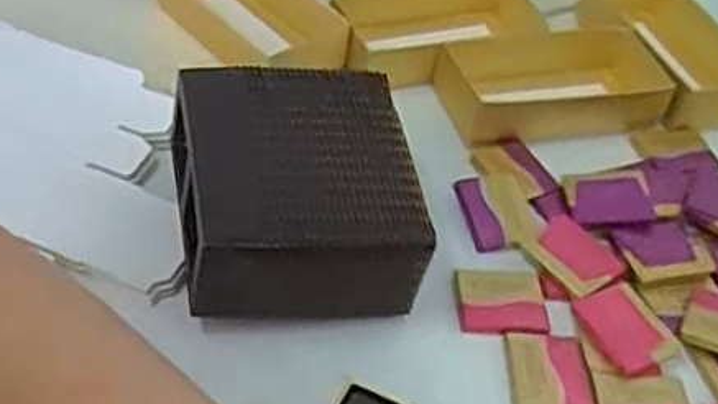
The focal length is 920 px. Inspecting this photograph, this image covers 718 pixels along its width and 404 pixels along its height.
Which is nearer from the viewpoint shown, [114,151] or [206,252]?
[206,252]

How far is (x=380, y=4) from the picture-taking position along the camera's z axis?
0.534m

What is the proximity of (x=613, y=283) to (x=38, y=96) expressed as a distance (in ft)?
0.975

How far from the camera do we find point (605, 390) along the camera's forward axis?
1.275ft

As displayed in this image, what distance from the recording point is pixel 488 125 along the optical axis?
48.6 cm

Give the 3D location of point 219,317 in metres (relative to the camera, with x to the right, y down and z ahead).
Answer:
(-0.059, 0.049, 0.383)

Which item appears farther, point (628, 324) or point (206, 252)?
point (628, 324)

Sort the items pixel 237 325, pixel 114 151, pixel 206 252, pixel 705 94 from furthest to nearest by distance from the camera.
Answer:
pixel 705 94 → pixel 114 151 → pixel 237 325 → pixel 206 252

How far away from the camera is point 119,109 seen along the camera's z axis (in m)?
0.454

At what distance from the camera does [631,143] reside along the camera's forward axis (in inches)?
19.93

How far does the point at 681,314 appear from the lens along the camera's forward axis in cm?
41.7

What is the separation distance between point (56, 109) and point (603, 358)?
0.935 feet

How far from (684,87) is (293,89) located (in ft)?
0.715

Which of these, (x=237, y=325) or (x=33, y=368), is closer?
(x=33, y=368)

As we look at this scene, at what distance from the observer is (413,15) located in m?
0.548

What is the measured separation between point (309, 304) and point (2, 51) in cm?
22.8

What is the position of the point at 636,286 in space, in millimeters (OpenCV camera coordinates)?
(125, 38, 424)

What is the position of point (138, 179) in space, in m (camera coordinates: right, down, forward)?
(-0.106, -0.011, 0.435)

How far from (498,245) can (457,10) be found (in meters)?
0.178

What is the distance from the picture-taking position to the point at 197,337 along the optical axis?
15.01 inches

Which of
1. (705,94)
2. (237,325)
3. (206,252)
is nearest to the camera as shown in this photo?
(206,252)

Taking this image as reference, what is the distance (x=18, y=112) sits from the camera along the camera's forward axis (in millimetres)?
457

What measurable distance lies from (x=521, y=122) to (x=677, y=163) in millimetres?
83
